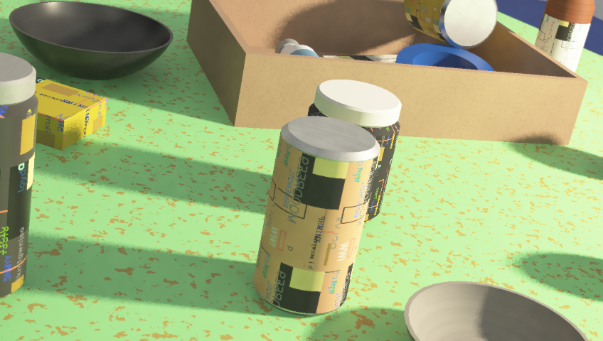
(1) I'd like the distance from the camera to the point at (458, 117). Answer in a sentence.
Solution: The point at (458, 117) is at a depth of 39.2 inches.
(2) How far away does the bowl at pixel (90, 35) sit from the point where this was shot? Answer in a sentence.
Solution: Measured from the camera, the bowl at pixel (90, 35) is 41.4 inches away.
(3) the camera and the point at (423, 0) less than 20 inches apart? Write 1 for yes and 0 for no.
Solution: 0
(4) How far away from the viewer does the box at pixel (66, 114) sit? Answer in a sentence.
Solution: From the lens, the box at pixel (66, 114) is about 32.0 inches away.
(5) If I'm looking through this camera, how far away is the can at pixel (315, 214)? Answer in a sentence.
Solution: Seen from the camera, the can at pixel (315, 214) lies at a depth of 24.0 inches.
(6) Is the camera more than 80 inches away from the point at (491, 101)? Write 1 for yes and 0 for no.
Solution: 0
(7) From this vantage point, how far off is the point at (259, 80)? Answer in a sentence.
Solution: The distance between the lens and the point at (259, 80) is 36.0 inches.
